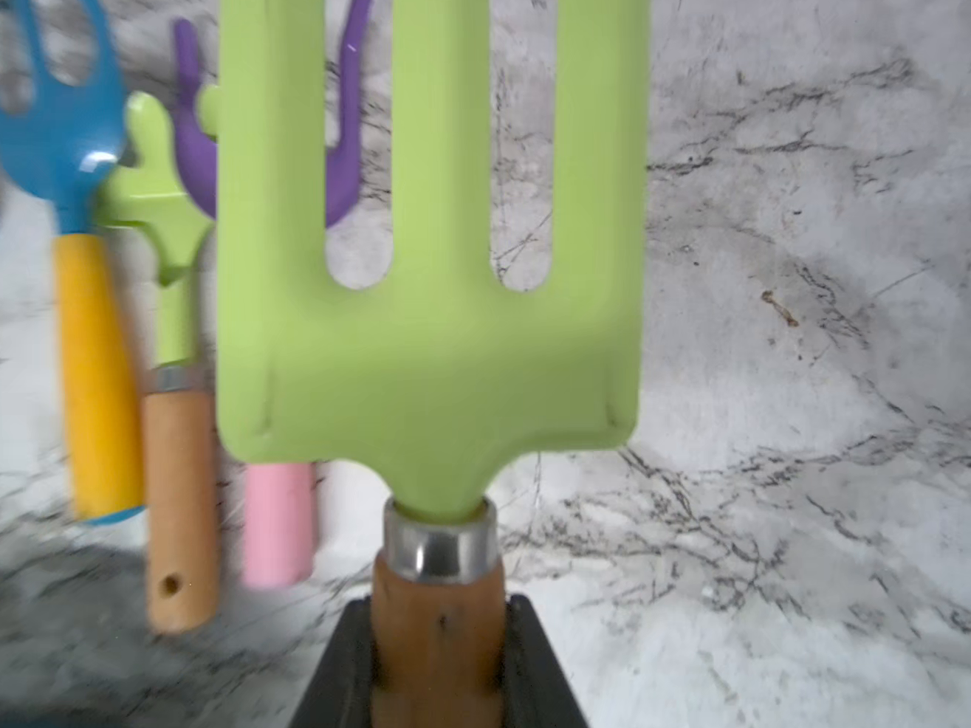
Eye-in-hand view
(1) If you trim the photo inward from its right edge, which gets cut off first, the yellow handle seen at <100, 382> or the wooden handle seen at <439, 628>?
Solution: The wooden handle.
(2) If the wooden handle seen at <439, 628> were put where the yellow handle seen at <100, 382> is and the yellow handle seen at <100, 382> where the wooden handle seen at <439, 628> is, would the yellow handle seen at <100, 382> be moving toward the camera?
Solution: Yes.
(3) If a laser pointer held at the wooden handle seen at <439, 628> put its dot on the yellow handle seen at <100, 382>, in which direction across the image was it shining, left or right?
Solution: Left.
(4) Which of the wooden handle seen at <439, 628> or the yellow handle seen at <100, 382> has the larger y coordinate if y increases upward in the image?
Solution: The yellow handle.
